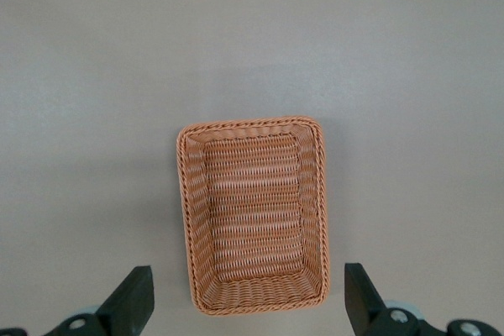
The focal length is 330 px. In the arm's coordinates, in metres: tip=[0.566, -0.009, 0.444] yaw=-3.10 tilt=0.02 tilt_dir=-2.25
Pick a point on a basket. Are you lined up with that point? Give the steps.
Basket: at (253, 173)
Going straight down, the gripper lands at: (258, 161)
Error right in the image ~ -0.010 m
Error up in the image ~ -0.023 m
Image right, in the arm's axes = (cos(yaw), sin(yaw)) = (cos(-3.10), sin(-3.10)) = (-0.999, -0.042)
Image up, in the arm's axes = (-sin(yaw), cos(yaw)) = (0.042, -0.999)
Move = error right * image right + error up * image up = -0.010 * (-0.999, -0.042) + (-0.023) * (0.042, -0.999) = (0.009, 0.023) m
Target = tip + move = (0.566, -0.009) + (0.009, 0.023) = (0.575, 0.014) m
Length of the move = sqrt(0.009**2 + 0.023**2) = 0.025 m
Lined up (within 0.02 m)? 0.025 >= 0.02, so no
